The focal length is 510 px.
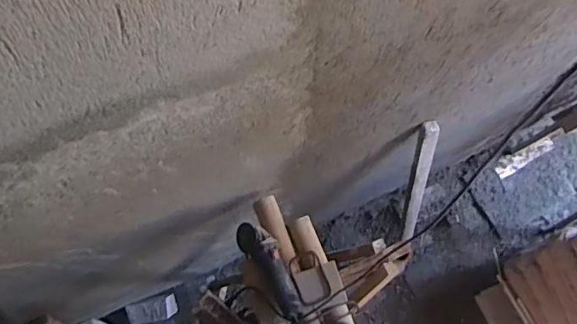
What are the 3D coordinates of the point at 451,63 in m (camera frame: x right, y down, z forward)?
(0.387, -0.233, 1.186)

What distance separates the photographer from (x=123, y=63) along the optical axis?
667 millimetres

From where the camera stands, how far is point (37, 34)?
557 mm

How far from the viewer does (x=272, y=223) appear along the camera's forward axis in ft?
4.958

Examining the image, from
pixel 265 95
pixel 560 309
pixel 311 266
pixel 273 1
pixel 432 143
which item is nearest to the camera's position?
pixel 273 1

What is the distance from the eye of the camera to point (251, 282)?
146.9 centimetres

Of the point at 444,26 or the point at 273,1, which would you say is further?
the point at 444,26

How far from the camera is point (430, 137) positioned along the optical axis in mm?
1626

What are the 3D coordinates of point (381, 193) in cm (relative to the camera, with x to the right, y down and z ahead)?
(52.6, 17.5, 283.5)

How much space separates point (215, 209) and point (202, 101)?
2.431 ft

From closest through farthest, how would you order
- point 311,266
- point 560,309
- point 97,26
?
1. point 97,26
2. point 311,266
3. point 560,309

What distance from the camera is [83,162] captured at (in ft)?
2.929

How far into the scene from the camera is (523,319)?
2539 millimetres

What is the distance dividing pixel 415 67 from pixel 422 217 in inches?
74.39

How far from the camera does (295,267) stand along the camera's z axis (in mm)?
1459

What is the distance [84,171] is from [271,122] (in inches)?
14.76

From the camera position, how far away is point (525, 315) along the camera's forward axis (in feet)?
8.275

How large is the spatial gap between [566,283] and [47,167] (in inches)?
85.93

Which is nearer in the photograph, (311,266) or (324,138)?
(324,138)

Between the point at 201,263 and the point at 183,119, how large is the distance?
5.265 ft

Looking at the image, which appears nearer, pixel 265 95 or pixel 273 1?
pixel 273 1

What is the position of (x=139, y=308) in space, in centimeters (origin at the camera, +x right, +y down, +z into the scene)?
(-76.3, 75.2, 264.7)

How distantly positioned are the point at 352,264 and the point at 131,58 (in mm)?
1095
